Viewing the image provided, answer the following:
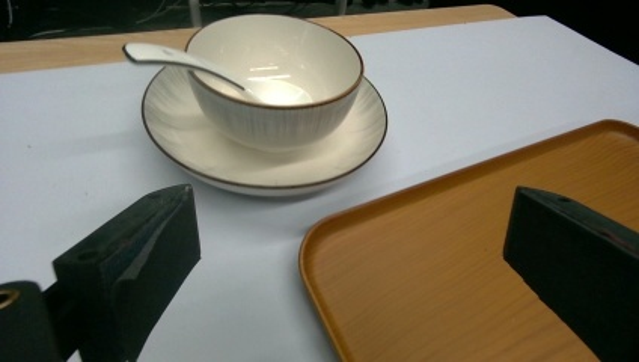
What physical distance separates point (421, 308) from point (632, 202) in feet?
0.853

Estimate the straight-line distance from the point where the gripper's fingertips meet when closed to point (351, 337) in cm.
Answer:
13.3

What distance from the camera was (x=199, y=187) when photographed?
0.890 feet

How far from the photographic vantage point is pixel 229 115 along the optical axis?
0.245 m

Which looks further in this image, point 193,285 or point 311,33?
point 311,33

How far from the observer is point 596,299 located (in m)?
0.071

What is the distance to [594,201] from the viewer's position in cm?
31.1

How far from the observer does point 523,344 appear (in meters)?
0.218

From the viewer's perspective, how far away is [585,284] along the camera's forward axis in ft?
0.238

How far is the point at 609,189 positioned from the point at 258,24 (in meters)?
0.386

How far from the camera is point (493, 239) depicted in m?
0.269

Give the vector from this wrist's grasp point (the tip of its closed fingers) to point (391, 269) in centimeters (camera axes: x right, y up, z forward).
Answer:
(4.3, -5.7, 12.7)

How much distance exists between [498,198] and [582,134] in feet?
0.557

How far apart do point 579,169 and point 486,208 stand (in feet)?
0.456

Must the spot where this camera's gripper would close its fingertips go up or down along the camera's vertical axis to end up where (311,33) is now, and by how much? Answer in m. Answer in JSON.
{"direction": "up", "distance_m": 0.152}

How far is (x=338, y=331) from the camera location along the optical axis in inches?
8.21

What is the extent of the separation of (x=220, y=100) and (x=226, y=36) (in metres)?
0.103

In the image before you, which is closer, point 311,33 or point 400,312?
point 400,312

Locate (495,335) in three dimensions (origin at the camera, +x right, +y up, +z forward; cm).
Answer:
(11.9, -10.5, 22.0)

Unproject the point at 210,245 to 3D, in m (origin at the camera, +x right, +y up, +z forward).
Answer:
(-0.081, -0.047, 0.241)

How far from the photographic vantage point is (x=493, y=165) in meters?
0.318

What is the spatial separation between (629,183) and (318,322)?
35.2 cm

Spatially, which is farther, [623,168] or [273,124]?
[623,168]

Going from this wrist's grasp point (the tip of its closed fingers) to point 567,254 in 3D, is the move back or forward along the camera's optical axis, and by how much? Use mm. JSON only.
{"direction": "back", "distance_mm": 37}

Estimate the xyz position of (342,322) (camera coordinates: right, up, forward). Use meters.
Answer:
(0.015, -0.092, 0.214)
